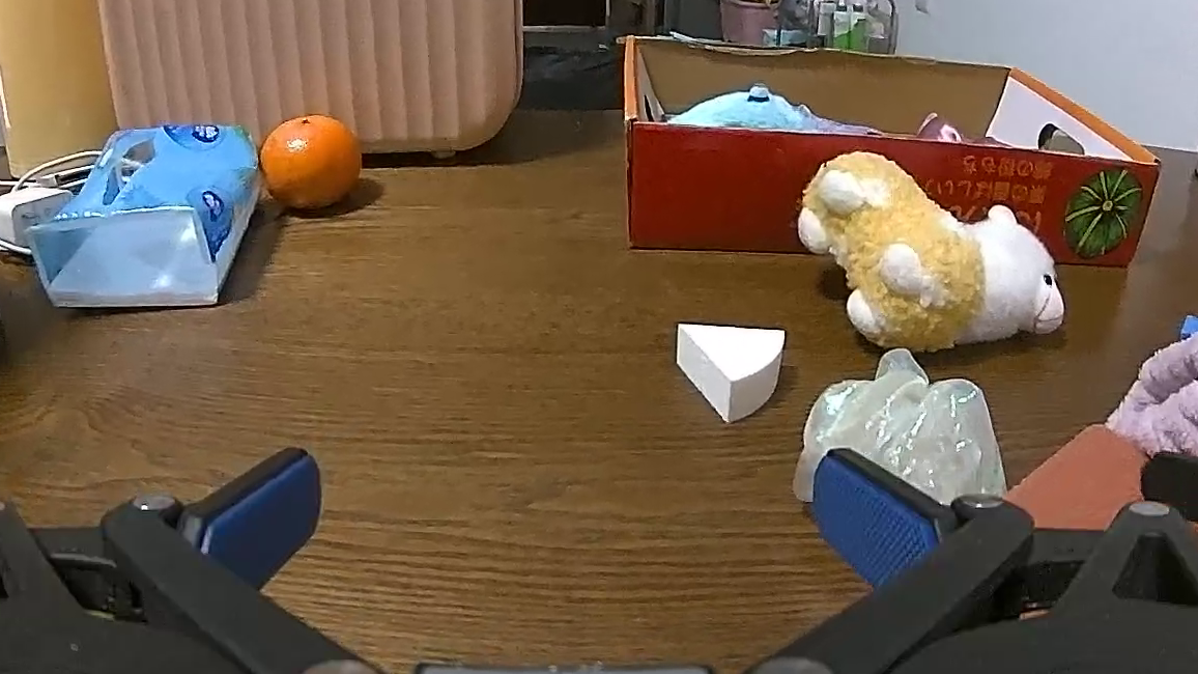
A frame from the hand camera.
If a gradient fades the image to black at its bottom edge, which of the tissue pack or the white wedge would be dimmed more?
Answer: the white wedge
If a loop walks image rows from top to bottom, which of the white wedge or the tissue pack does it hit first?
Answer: the tissue pack
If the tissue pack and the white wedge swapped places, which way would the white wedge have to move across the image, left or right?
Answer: left
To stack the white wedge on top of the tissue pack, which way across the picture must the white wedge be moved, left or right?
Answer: left
